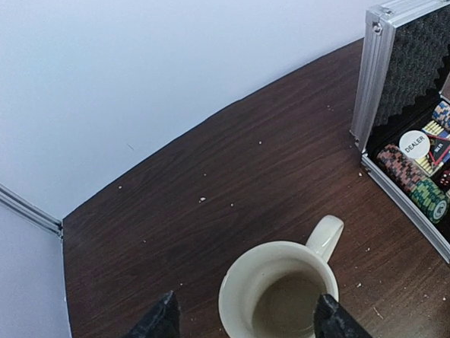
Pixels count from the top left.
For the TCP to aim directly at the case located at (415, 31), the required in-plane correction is 17.5cm right and 14.2cm up.
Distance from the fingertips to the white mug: 18.3cm.
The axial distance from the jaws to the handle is 9.9cm.
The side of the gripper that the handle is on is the right.
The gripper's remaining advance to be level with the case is 17.8cm.
